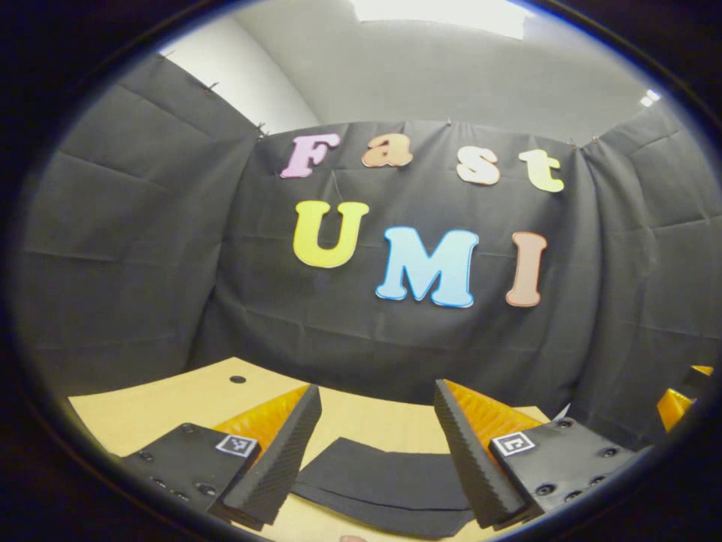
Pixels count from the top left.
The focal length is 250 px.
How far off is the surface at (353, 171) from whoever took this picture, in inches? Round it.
around 47 inches
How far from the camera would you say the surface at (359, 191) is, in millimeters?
around 1151 millimeters
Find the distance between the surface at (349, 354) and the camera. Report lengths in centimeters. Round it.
around 97 centimeters
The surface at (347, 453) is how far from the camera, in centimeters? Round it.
around 39 centimeters
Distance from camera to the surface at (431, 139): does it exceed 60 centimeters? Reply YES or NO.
YES
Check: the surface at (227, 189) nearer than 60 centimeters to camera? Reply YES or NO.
NO
